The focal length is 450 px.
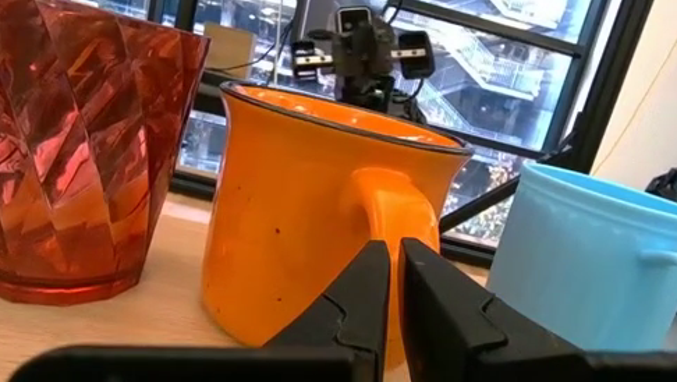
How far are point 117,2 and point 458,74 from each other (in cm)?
253.4

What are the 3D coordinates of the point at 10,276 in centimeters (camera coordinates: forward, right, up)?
(17.0, -12.2, -3.2)

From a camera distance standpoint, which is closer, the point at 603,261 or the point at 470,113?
the point at 603,261

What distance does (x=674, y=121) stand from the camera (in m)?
2.842

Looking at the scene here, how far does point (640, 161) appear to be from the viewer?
9.524 ft

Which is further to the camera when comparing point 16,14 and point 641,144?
point 641,144

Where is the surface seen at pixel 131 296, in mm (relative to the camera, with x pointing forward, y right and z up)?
(193, -87, -44)

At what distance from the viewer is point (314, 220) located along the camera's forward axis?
15.5cm

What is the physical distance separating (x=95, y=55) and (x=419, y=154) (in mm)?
113

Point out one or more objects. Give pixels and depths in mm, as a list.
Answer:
- dark red tumbler [68,134]: 159 mm
- orange mug [307,216]: 155 mm
- blue mug [599,260]: 182 mm

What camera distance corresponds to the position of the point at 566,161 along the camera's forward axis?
68.1 centimetres

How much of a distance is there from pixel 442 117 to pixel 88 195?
335.8 cm

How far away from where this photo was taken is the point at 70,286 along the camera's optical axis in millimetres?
176

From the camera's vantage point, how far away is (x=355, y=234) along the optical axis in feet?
0.501

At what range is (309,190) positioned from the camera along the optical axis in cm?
15.2

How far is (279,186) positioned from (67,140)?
0.250 ft

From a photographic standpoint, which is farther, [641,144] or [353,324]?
[641,144]

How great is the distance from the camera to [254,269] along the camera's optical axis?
0.167 meters
